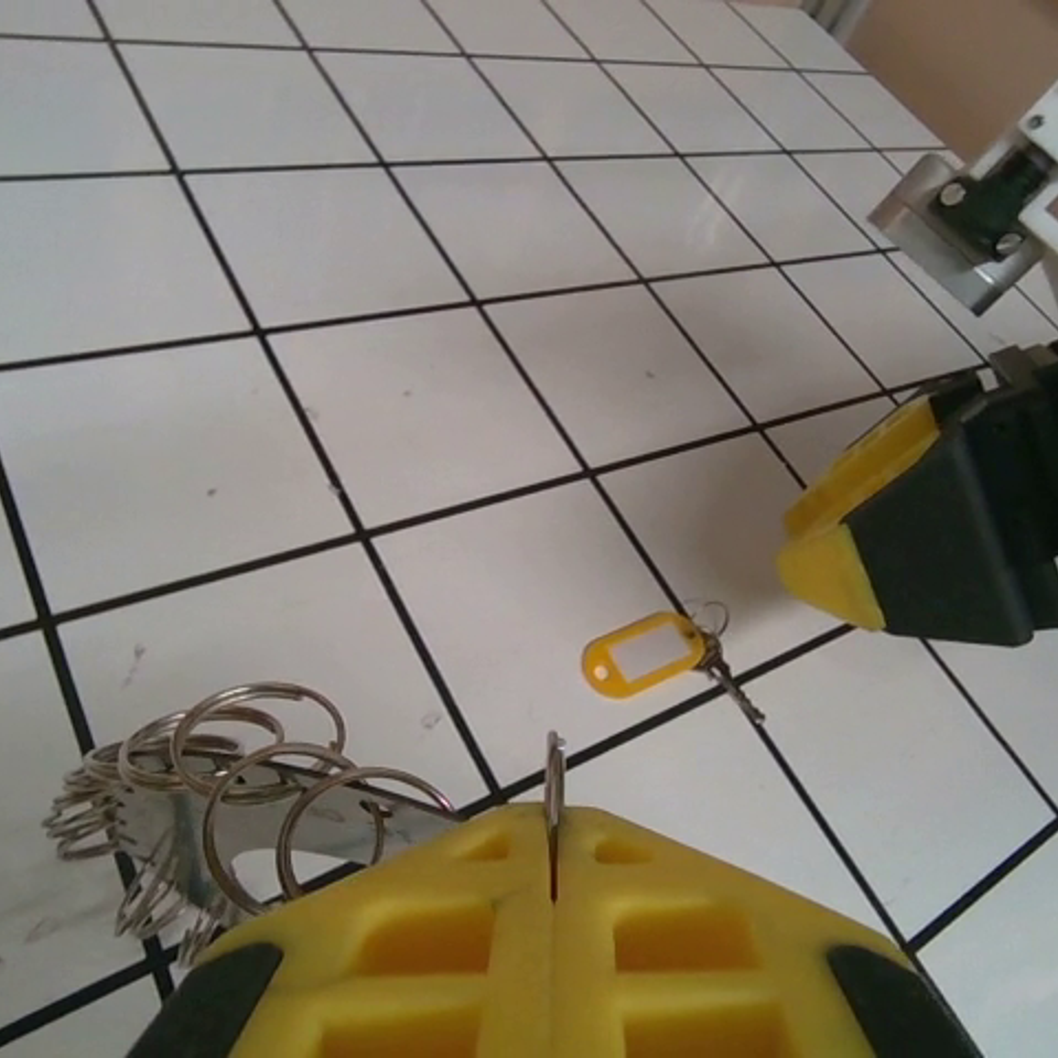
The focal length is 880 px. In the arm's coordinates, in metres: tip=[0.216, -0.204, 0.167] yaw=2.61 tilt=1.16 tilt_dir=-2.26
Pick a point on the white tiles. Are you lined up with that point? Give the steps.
White tiles: pixel (276, 441)
Going straight down, the gripper lands at: (324, 1052)
Offset right in the picture ≈ -0.046 m
Offset up in the picture ≈ 0.187 m
Picture right, in the arm's axes = (cos(yaw), sin(yaw)) = (cos(2.61), sin(2.61)) = (-0.862, 0.507)
Picture up, in the arm's axes = (-sin(yaw), cos(yaw)) = (-0.507, -0.862)
Move = offset right * picture right + offset up * picture up = -0.046 * (-0.862, 0.507) + 0.187 * (-0.507, -0.862) = (-0.055, -0.185) m
New position = tip + move = (0.216, -0.204) + (-0.055, -0.185) = (0.161, -0.389) m
Distance to move = sqrt((-0.055)^2 + (-0.185)^2) = 0.193 m
Lined up (within 0.02 m)? 0.193 >= 0.02, so no
